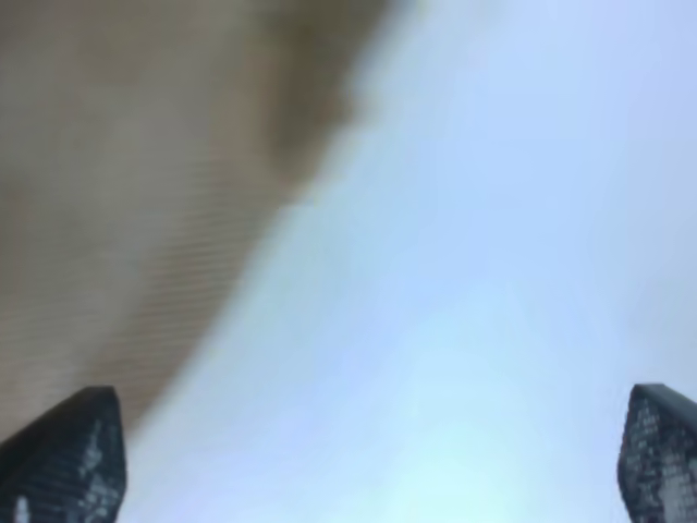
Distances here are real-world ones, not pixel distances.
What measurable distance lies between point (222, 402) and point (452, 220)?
0.119 m

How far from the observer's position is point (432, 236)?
0.260 meters

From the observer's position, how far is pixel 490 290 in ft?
0.852

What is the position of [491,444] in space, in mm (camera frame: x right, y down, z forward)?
(56, 72, 265)

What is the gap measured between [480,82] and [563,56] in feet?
0.103

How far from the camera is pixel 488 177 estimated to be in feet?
0.841

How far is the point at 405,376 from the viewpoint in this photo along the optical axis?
0.266m

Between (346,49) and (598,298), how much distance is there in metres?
0.136

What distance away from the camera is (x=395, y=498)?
0.270 meters

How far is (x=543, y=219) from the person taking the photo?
0.839 feet

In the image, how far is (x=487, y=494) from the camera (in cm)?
26.6

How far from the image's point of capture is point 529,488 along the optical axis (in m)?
0.265

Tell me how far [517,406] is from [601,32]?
0.145 metres

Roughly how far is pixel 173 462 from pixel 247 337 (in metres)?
0.062

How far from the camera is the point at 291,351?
26.9 centimetres

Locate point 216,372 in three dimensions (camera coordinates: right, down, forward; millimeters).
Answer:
(-55, 45, 273)

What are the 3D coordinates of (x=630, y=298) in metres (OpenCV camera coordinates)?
(0.106, 0.014, 0.255)

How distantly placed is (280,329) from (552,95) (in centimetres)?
13.9
